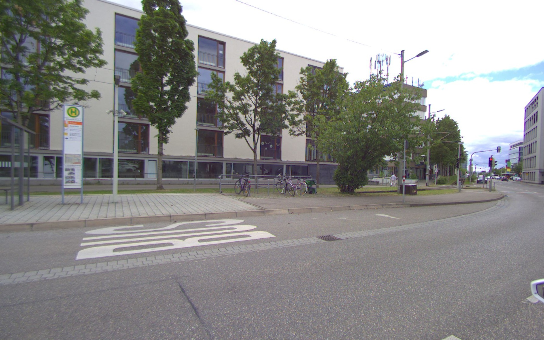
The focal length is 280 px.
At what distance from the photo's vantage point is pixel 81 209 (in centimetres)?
786

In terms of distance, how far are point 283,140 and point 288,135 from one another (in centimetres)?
84

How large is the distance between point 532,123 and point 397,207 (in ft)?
263

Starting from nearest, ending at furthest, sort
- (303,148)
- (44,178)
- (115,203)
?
(115,203) → (44,178) → (303,148)

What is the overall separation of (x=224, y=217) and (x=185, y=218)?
3.61ft

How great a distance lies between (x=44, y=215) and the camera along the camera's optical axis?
6.83 meters

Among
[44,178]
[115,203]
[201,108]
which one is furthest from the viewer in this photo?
[201,108]

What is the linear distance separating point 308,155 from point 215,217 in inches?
963

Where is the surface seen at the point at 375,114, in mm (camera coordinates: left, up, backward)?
(-5146, 2833, -14197)

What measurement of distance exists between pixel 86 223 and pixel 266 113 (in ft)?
52.0

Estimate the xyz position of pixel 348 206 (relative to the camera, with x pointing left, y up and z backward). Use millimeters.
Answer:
(-3028, -1353, -11395)

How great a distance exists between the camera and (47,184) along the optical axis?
58.1ft

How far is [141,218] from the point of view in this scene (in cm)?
747

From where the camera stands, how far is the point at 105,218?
7.03 metres

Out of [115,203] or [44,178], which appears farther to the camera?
[44,178]

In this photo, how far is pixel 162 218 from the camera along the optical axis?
7716 mm

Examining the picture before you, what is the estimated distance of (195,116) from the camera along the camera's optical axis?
25.1 meters

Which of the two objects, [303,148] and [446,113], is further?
[446,113]

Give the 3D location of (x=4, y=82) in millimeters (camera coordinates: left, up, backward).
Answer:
(12899, 4121, -13358)

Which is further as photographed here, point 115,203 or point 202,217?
point 115,203

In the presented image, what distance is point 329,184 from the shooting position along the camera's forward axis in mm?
25463

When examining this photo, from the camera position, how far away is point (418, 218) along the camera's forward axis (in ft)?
32.1

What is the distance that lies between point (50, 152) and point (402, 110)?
73.6 feet
